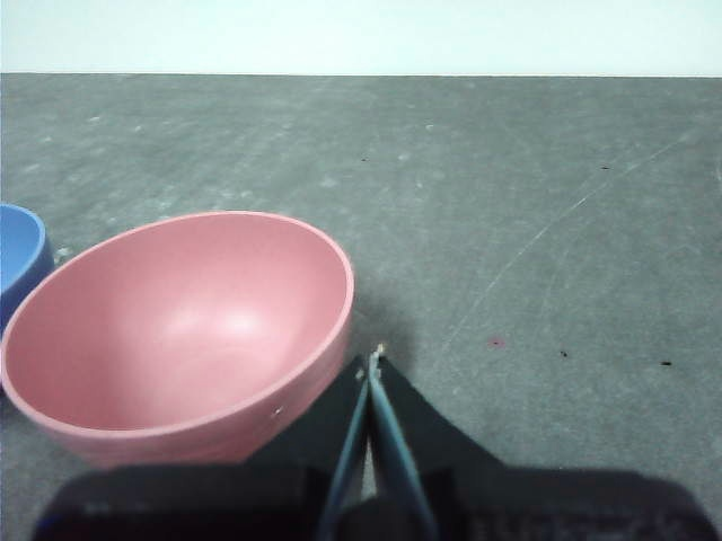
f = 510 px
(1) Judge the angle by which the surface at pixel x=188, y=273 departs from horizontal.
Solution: ~64 deg
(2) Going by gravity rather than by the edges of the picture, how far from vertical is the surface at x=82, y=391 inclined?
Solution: ~26 deg
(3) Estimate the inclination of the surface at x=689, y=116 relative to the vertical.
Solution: ~90 deg
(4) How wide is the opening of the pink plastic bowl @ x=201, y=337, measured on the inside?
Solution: ~14.2 cm
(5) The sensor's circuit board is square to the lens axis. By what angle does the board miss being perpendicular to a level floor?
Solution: ~37 deg
